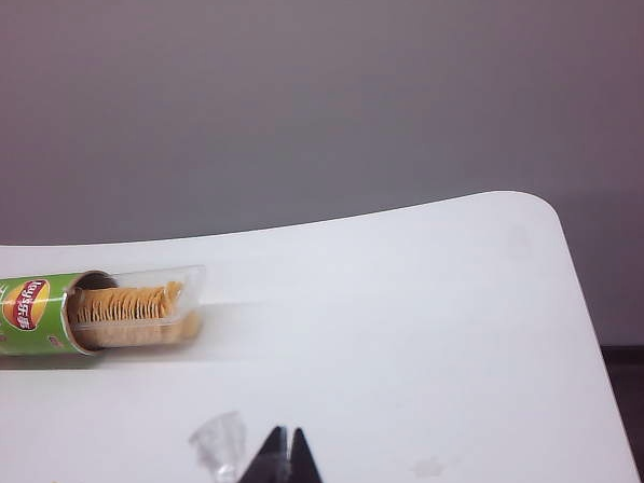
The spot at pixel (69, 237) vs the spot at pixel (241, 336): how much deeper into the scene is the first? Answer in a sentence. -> The offset in depth of the spot at pixel (69, 237) relative to the spot at pixel (241, 336) is 68.2 centimetres.
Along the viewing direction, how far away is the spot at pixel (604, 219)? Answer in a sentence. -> The depth at the spot at pixel (604, 219) is 81.5 centimetres.
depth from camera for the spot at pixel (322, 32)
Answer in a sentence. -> From the lens, the spot at pixel (322, 32) is about 69.7 centimetres away.
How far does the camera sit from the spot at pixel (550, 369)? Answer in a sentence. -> The spot at pixel (550, 369) appears at a camera distance of 31.1 centimetres.
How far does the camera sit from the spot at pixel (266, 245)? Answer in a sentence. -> The distance from the camera to the spot at pixel (266, 245) is 48.5 centimetres.
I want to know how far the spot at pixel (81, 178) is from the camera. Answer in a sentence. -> The image puts the spot at pixel (81, 178) at a depth of 95.5 centimetres.
